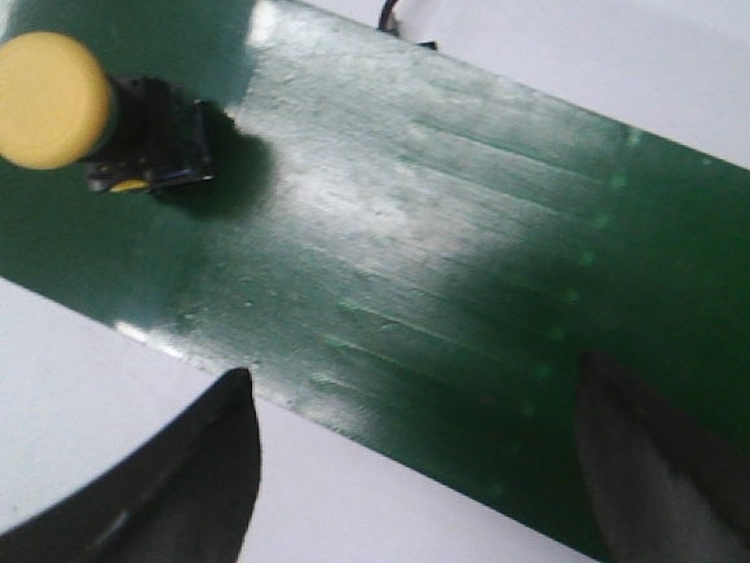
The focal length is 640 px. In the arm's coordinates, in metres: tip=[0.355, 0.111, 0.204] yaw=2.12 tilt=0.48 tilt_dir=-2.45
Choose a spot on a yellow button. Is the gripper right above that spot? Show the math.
Yellow button: at (53, 80)
Spot straight below the gripper: (447, 363)
Gap right in the image ≈ -0.103 m
Gap up in the image ≈ 0.083 m
Image right, in the arm's axes = (cos(yaw), sin(yaw)) = (cos(2.12), sin(2.12)) = (-0.522, 0.853)
Image up, in the arm's axes = (-sin(yaw), cos(yaw)) = (-0.853, -0.522)
Move = gap right × image right + gap up × image up = -0.103 × (-0.522, 0.853) + 0.083 × (-0.853, -0.522) = (-0.017, -0.131) m
New position = tip + move = (0.355, 0.111) + (-0.017, -0.131) = (0.338, -0.020) m
Length of the move = √((-0.017)² + (-0.131)²) = 0.132 m
Lined up (within 0.02 m)? 0.132 ≥ 0.02, so no
